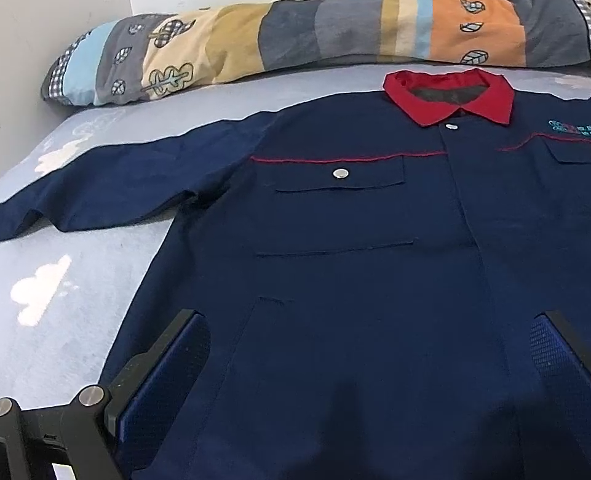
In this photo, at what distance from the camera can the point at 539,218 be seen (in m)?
0.251

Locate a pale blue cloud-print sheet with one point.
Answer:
(5, 314)

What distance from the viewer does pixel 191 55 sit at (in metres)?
0.675

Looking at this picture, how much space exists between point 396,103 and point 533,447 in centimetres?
43.2

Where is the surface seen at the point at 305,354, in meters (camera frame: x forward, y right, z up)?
(0.219, 0.004, -0.068)

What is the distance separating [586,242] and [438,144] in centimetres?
19.6

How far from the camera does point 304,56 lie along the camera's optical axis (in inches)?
24.88

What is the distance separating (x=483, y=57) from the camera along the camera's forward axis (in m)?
0.539

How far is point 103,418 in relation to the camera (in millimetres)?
69

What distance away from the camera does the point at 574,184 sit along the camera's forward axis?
267mm

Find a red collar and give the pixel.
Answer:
[448,96]

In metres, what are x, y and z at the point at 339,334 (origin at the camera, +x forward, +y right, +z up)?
(0.224, 0.025, -0.058)

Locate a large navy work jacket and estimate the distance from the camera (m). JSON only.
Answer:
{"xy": [374, 247], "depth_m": 0.275}

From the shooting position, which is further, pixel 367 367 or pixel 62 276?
pixel 62 276

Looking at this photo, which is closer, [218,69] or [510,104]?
[510,104]

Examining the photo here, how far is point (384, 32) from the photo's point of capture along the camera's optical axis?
56.9 cm

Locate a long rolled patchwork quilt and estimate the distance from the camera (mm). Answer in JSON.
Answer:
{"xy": [405, 31], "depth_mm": 558}

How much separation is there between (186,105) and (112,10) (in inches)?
29.37

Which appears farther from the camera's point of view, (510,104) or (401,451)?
(510,104)

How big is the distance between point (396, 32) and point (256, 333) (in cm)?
56.1

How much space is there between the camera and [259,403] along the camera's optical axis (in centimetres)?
20.0
